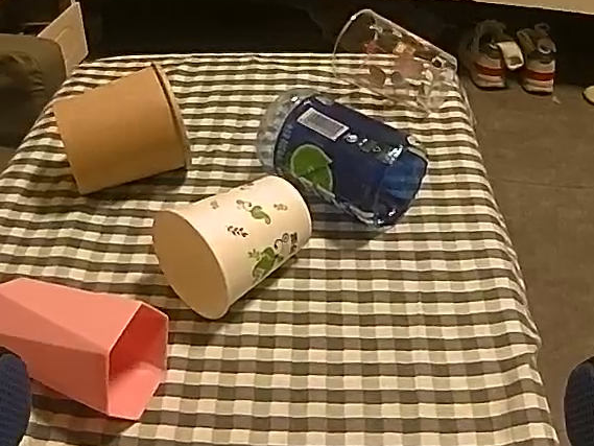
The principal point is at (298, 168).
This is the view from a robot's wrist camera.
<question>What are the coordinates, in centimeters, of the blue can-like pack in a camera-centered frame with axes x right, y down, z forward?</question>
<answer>(2.9, -0.7, 42.8)</answer>
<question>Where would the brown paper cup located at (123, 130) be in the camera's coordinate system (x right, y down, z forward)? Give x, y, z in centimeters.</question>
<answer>(-12.6, -2.8, 44.8)</answer>
